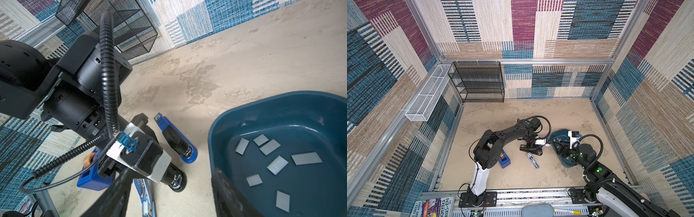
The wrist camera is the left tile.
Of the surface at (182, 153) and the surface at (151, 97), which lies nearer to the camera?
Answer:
surface at (182, 153)
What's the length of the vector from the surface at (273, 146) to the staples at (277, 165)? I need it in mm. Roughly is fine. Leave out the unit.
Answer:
26
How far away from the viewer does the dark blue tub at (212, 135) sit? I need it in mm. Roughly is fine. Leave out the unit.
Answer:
194
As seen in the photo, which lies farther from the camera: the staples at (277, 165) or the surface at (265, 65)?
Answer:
surface at (265, 65)
